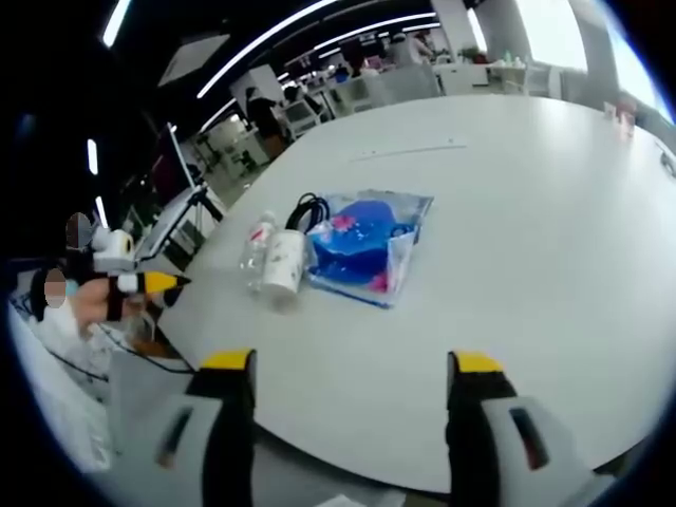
- Which lies at the greater depth: the point at (329,189) or the point at (496,267)?
a) the point at (329,189)
b) the point at (496,267)
- a
- Please tell me whether the point at (323,251) or the point at (304,132) is farther from the camera.
a) the point at (304,132)
b) the point at (323,251)
- a
- Does the point at (174,295) appear closer to the camera than the point at (293,412) in this picture?
a) Yes
b) No
- b
- The point at (303,260) is how far from the camera?
a) 0.148m
b) 1.275m
c) 0.623m
d) 0.304m
- d
- How far apart, point to point, are the point at (329,189) and the point at (303,260)?
a) 0.234m
b) 0.108m
c) 0.159m
- a
- Straight-line distance, the point at (496,267) to the point at (293,412)?
a) 0.281m
b) 0.429m
- a
- Between the point at (323,251) and the point at (304,132), how far is it?
a) 5.297m
b) 2.999m
c) 9.355m
d) 16.524m
- b
